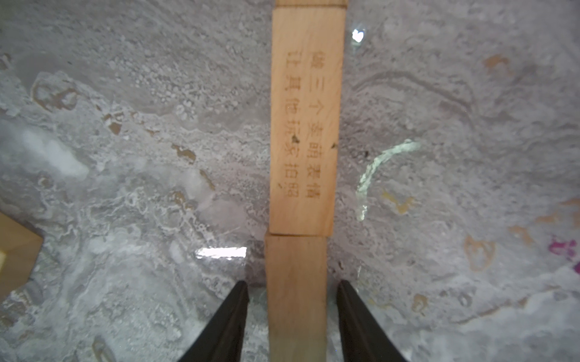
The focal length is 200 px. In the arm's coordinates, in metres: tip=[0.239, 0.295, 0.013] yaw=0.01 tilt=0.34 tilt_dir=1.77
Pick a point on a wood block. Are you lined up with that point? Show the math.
Wood block: pixel (294, 254)
Going straight down, the gripper lands at: (291, 293)
Error right in the image ≈ 0.002 m
Error up in the image ≈ 0.024 m
Image right, in the arm's axes = (cos(yaw), sin(yaw)) = (cos(0.01), sin(0.01)) = (1.000, 0.010)
Image up, in the arm's axes = (-sin(yaw), cos(yaw)) = (-0.010, 1.000)
Move = error right · image right + error up · image up = 0.002 · (1.000, 0.010) + 0.024 · (-0.010, 1.000) = (0.002, 0.024) m
Goal = tip + move = (0.239, 0.295) + (0.002, 0.024) = (0.241, 0.319) m
Distance to move = √(0.002² + 0.024²) = 0.024 m
Lined up (within 0.02 m)? 0.024 ≥ 0.02, so no
